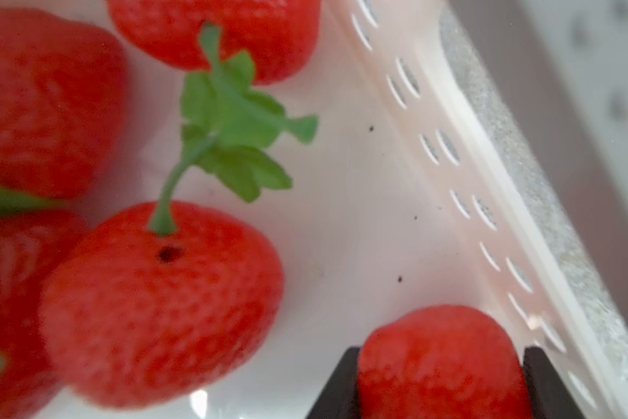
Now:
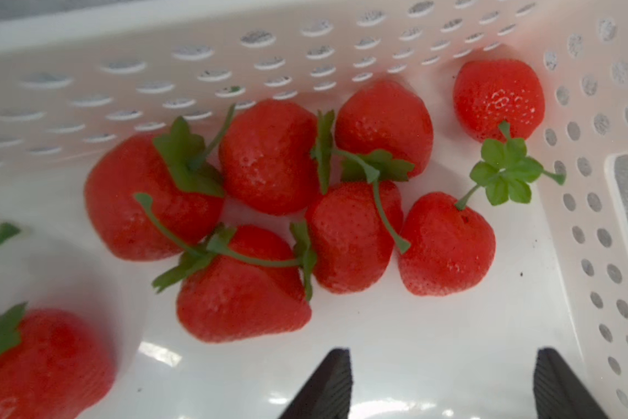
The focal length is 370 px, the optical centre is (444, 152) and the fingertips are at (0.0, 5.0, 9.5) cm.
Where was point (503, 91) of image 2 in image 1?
out of view
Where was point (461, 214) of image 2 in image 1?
[157, 246]
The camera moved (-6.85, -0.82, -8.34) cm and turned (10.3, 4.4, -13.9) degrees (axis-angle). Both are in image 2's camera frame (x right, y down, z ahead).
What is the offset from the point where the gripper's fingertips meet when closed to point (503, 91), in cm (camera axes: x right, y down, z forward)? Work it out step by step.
Same point in image 1: out of view, so can't triangulate
Estimated depth ~ 14.9 cm
Right of the camera ~ 2.4 cm
Down from the camera ~ -2.3 cm
From the fingertips = (right, down, depth) - fingertips = (2.4, -2.3, 14.9) - (0.0, 5.0, 9.5) = (2.4, -7.3, 5.4) cm
Is that point where the fingertips would close? no
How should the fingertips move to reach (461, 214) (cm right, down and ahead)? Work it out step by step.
Same point in image 1: (157, 246)
Lens distortion: small
With the camera's turn undone = (157, 246) rotated by (-10.3, -4.4, 13.9) degrees = (68, 243)
Parallax in x = 68 - 461 = -393 px
Pixels from centre = 68 - 444 = -376 px
Depth = (focal length * move right - pixels from centre * move ahead) / parallax = (370 * (-6.85) - (-376) * (-8.34)) / (-393) = (-2534.5 - 3135.84) / (-393) = -5670.34 / (-393) = 14.4 cm
Right of the camera ~ 0.7 cm
Down from the camera ~ 2.2 cm
From the fingertips = (right, down, depth) - fingertips = (0.7, 2.2, 14.4) - (0.0, 5.0, 9.5) = (0.7, -2.8, 4.9) cm
Is that point where the fingertips would close? no
